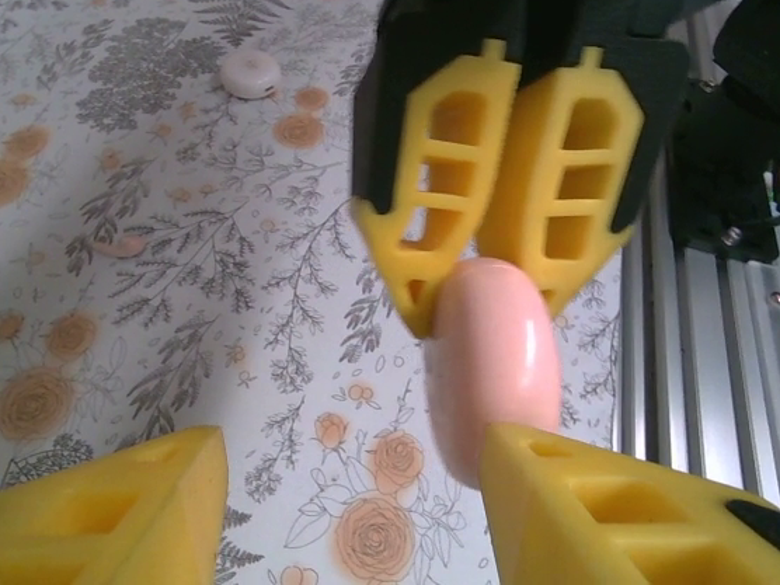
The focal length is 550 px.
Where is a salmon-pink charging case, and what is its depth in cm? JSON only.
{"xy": [490, 352], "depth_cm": 10.0}
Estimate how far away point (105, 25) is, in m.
0.50
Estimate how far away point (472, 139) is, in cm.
10.8
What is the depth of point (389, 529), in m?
0.27
